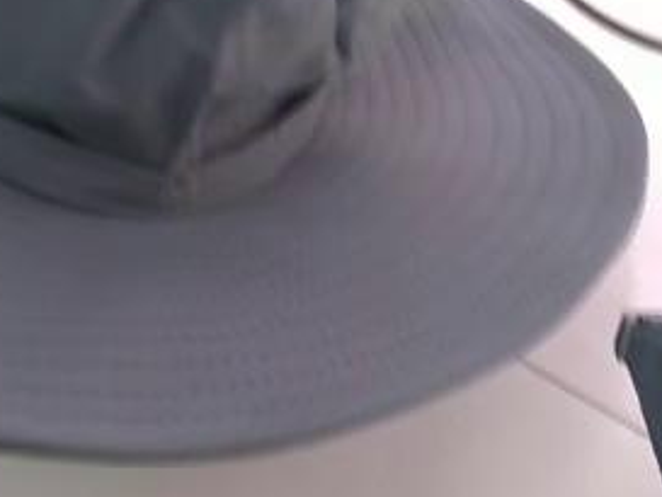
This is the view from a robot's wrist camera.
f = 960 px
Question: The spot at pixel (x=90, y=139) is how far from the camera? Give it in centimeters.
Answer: 19.6 centimeters

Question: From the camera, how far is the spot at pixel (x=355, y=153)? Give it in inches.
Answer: 9.6 inches

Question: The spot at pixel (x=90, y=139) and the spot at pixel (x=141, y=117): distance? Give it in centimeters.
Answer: 1.2 centimeters

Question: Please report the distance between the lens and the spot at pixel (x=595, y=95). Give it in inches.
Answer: 10.8 inches

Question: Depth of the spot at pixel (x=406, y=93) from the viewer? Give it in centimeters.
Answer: 26.8 centimeters

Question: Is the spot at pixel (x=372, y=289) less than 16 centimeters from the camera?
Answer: no

